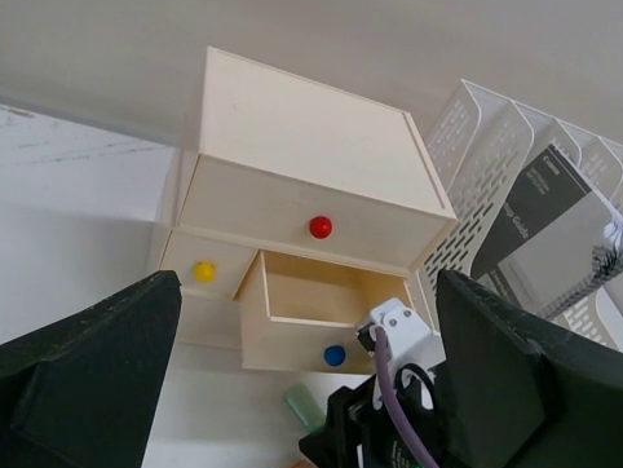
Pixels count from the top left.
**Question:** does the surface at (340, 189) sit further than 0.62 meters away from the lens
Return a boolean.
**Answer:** false

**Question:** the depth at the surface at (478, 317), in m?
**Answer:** 0.108 meters from the camera.

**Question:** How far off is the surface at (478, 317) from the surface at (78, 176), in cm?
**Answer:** 61.6 centimeters

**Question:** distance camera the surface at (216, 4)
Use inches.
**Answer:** Its depth is about 24.8 inches.

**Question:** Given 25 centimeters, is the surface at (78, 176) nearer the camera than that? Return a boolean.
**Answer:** false

